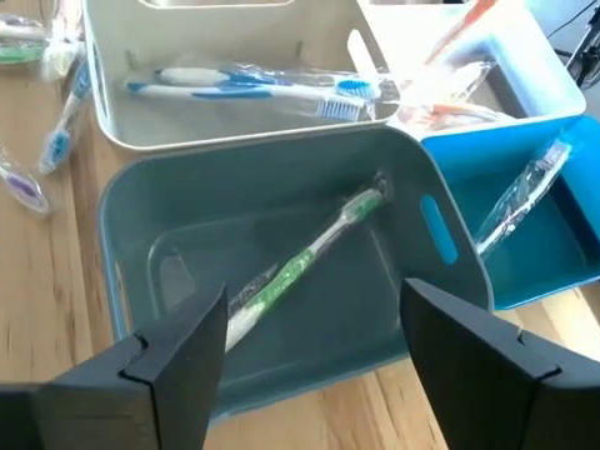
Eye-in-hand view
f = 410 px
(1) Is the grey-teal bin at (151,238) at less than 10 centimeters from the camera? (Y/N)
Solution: N
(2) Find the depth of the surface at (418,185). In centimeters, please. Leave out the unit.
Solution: 27.3
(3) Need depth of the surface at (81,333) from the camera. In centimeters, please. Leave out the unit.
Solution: 24.4
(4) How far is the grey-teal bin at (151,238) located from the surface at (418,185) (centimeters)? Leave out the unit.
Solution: 18.1
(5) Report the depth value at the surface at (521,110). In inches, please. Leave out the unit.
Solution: 15.3
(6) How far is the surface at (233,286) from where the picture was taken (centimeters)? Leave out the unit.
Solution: 27.5
